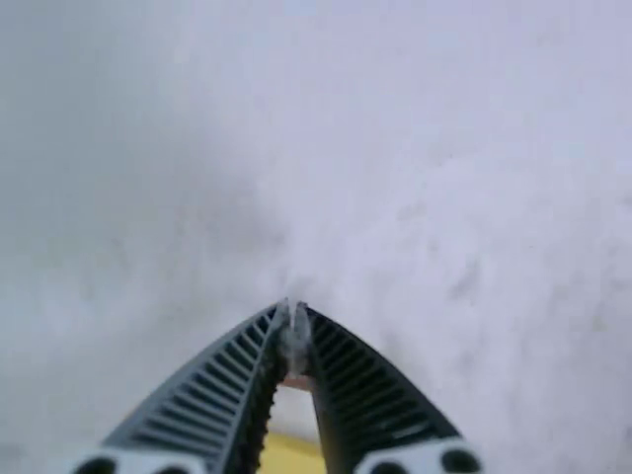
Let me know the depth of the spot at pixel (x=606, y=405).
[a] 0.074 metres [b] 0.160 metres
[b] 0.160 metres
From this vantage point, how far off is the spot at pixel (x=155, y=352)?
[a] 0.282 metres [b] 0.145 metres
[b] 0.145 metres
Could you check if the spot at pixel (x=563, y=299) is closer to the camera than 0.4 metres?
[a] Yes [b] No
[a] Yes
